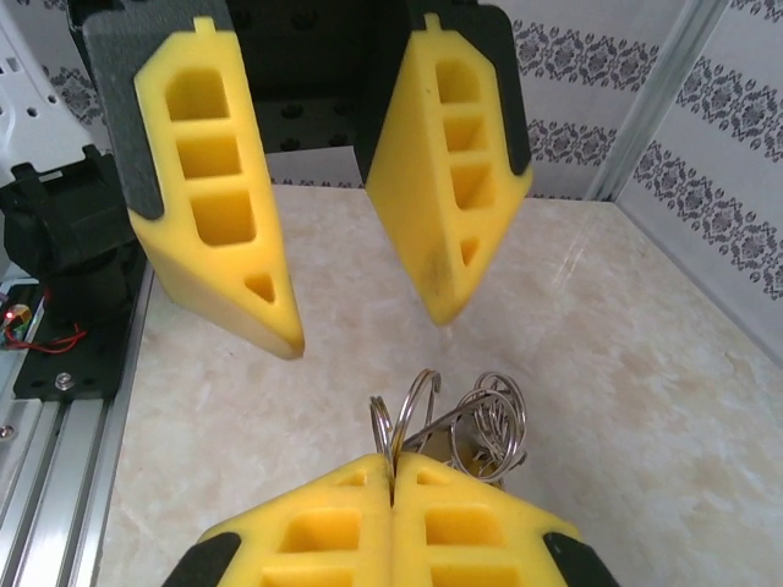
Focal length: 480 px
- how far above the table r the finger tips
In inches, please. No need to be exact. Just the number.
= 10
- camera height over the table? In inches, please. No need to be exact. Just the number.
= 14
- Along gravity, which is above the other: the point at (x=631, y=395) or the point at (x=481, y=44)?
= point at (x=481, y=44)
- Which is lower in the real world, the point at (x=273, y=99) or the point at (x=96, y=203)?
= point at (x=96, y=203)
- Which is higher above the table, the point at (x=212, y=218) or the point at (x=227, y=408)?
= point at (x=212, y=218)
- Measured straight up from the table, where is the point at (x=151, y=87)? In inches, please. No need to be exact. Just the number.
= 12
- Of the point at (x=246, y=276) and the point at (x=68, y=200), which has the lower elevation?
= point at (x=68, y=200)
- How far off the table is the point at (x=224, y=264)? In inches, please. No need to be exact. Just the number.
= 11
